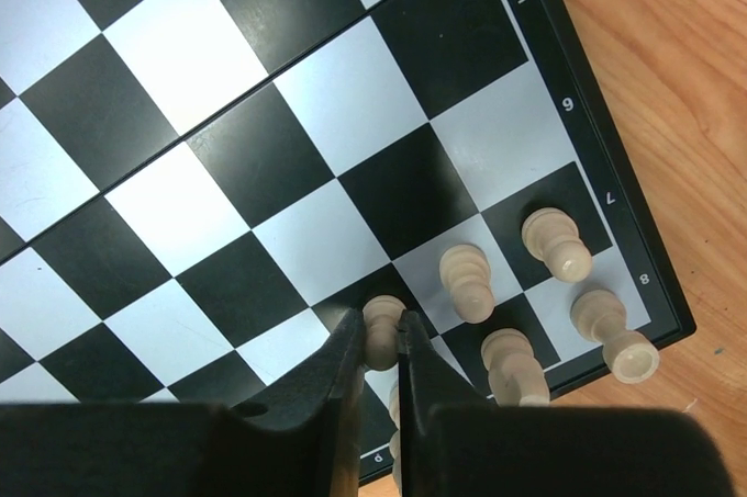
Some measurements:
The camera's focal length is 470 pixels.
The lateral move that lines the hand up with the board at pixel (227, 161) is 4.5 cm to the left.
Ignoring sideways offset, the board is ahead of the fingertips along the approach axis by 2.9 cm.
